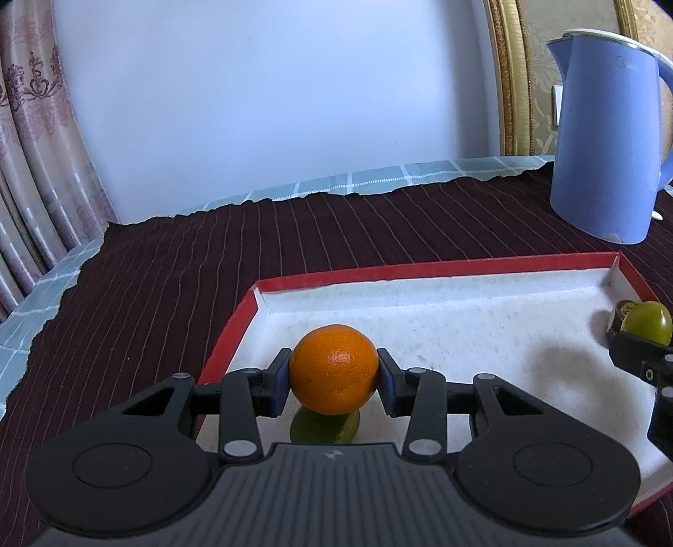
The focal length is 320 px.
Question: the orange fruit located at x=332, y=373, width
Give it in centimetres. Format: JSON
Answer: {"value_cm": 3.8}

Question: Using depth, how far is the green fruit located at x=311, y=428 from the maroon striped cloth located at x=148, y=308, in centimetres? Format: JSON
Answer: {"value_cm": 26.6}

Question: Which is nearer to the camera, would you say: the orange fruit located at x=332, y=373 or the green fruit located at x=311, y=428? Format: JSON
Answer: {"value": "orange fruit"}

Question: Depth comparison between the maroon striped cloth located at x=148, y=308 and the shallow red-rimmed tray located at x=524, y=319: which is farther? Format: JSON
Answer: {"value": "maroon striped cloth"}

